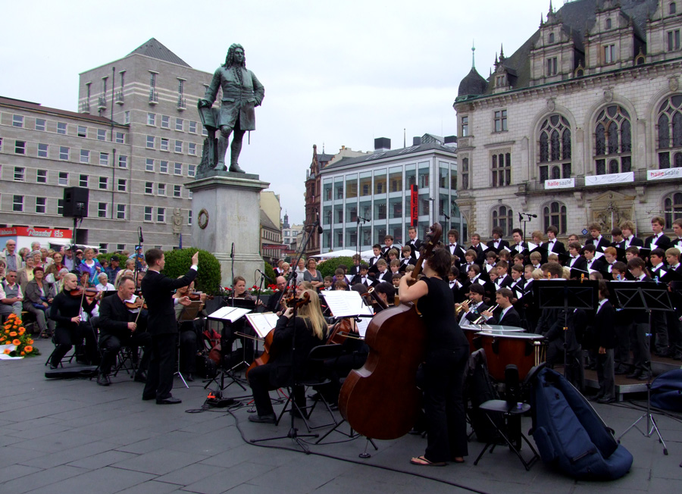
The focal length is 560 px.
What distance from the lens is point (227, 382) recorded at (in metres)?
9.54

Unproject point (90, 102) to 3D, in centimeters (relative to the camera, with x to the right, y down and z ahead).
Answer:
(-3051, -1758, 6819)

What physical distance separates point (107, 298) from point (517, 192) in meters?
43.3

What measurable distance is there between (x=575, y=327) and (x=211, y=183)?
9220 mm

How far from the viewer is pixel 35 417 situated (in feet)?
23.0

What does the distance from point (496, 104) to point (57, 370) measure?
46.6m

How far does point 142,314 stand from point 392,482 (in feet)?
19.6

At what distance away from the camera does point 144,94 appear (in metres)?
63.6

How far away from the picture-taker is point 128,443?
19.4 ft

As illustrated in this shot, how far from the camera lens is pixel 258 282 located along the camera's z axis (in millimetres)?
14727

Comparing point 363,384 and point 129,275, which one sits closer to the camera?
point 363,384

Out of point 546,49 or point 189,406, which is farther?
point 546,49

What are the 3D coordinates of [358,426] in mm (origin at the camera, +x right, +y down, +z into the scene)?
(158, 1672, 5199)

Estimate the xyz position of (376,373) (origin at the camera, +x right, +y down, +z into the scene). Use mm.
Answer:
(333, 1193, 5293)

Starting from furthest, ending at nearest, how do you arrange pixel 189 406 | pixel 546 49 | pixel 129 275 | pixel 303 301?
pixel 546 49
pixel 129 275
pixel 189 406
pixel 303 301

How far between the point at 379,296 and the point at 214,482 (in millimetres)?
2655

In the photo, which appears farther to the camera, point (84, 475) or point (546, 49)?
point (546, 49)

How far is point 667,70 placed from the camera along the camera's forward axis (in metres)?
41.0

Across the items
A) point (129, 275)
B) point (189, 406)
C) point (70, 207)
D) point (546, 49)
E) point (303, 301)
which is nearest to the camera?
point (303, 301)

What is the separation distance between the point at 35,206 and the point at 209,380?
54858 millimetres

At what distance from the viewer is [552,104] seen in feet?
153

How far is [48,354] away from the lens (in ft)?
40.3

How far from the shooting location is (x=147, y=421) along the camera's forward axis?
22.5 ft
